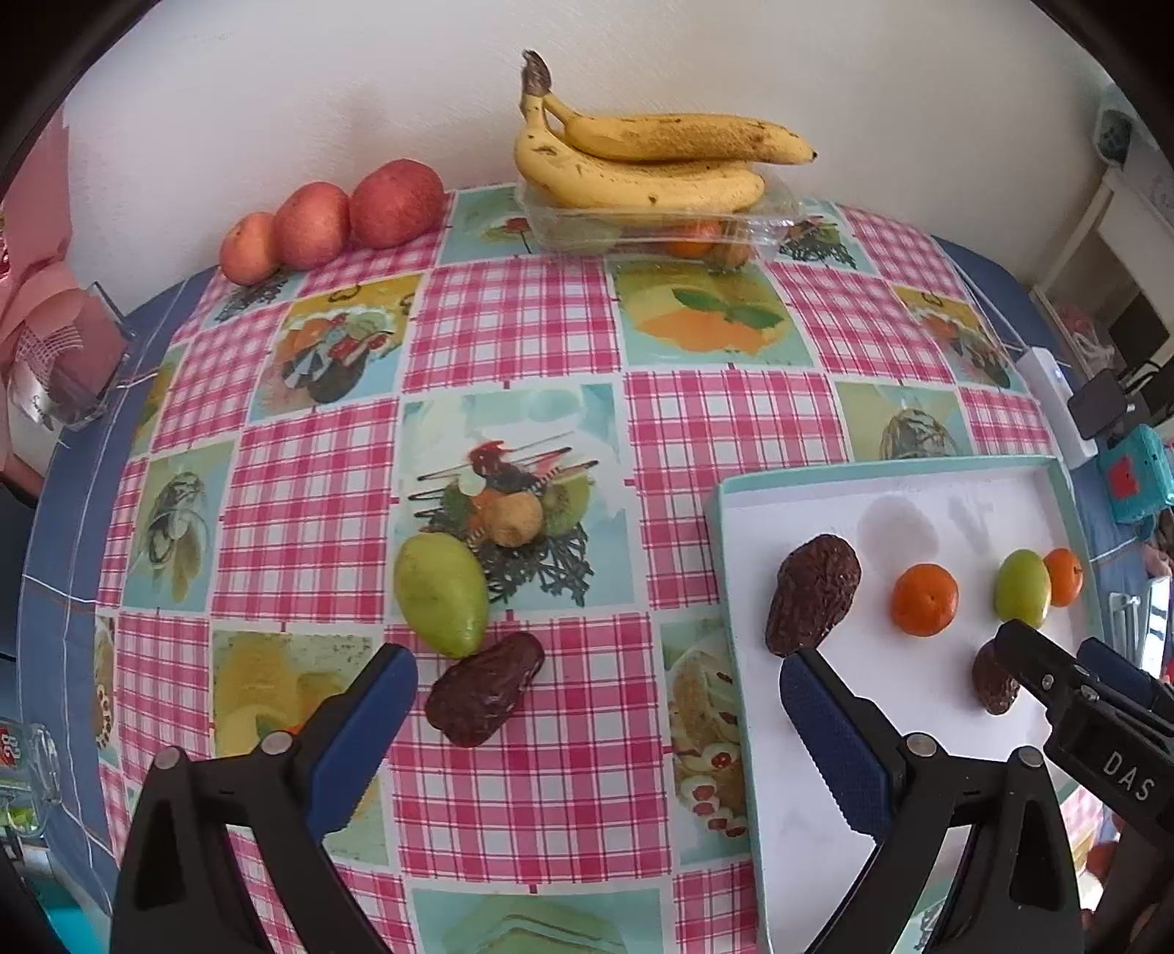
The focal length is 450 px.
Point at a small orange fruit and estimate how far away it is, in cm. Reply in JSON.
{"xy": [923, 607], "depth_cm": 16.5}
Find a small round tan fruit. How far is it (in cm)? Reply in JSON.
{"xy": [515, 514], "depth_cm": 18.9}
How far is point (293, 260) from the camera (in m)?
0.269
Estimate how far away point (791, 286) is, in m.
0.272
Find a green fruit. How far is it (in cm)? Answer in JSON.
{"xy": [442, 594], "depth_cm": 16.3}
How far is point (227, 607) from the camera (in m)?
0.189
